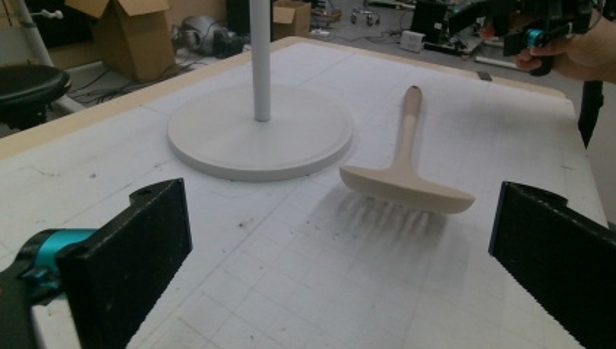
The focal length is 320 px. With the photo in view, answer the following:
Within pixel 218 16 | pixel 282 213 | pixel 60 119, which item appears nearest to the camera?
pixel 282 213

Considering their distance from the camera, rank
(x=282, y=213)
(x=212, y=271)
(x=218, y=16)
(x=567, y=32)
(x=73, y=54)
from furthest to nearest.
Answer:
(x=218, y=16), (x=73, y=54), (x=567, y=32), (x=282, y=213), (x=212, y=271)

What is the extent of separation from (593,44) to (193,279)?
1.505 ft

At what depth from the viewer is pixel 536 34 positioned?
333 millimetres

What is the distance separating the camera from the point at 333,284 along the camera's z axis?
20.5 cm

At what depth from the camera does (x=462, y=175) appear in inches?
12.65

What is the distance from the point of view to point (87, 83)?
187.1 centimetres

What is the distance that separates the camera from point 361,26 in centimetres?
372.0

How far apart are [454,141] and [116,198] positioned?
36.0 centimetres

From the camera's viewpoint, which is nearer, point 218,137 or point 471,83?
point 218,137

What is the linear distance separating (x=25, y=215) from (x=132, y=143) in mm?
119

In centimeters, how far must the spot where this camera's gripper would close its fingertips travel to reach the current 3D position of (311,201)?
16.3

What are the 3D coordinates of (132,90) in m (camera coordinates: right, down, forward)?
(-1.019, -0.486, 1.835)

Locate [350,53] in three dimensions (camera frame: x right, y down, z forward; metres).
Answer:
(0.092, -0.250, 0.652)

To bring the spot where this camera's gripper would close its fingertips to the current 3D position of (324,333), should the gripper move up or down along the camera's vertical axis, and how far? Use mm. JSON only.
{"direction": "down", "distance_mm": 84}

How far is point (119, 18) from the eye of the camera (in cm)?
164.1

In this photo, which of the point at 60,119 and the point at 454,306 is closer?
the point at 454,306

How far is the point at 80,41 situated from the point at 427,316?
96.07 inches

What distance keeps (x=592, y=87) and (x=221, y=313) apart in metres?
0.50

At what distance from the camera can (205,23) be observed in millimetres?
2273

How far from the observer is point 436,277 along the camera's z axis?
0.703ft

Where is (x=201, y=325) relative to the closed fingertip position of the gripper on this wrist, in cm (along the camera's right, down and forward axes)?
(-7.0, 7.9, 6.4)

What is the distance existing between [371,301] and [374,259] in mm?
35

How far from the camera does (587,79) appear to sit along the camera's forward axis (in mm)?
371

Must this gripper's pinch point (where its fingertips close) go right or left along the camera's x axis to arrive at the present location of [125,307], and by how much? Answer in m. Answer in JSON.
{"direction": "left", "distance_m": 0.048}

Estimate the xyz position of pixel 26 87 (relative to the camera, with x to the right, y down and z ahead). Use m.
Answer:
(-0.796, -0.244, 0.888)
